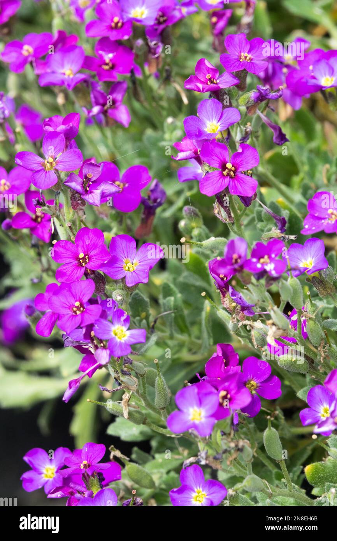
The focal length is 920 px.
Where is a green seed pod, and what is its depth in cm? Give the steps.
Pixel: (161, 390)
Edges: (157, 360), (163, 409)
Size in pixels = √((163 - 157)² + (409 - 360)²) = 49 px
Real size ≈ 1.5 cm
Distance from the camera = focal length · real size / size in pixels = 920 · 1.5 / 49 = 28.2 cm
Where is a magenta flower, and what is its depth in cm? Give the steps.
Pixel: (50, 160)
Edges: (29, 170), (77, 148)
Size in pixels = √((77 - 29)² + (170 - 148)²) = 53 px
Real size ≈ 1.6 cm
Distance from the camera = focal length · real size / size in pixels = 920 · 1.6 / 53 = 27.8 cm
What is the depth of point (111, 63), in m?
0.34
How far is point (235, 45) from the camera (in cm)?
29.8
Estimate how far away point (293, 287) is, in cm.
27.0
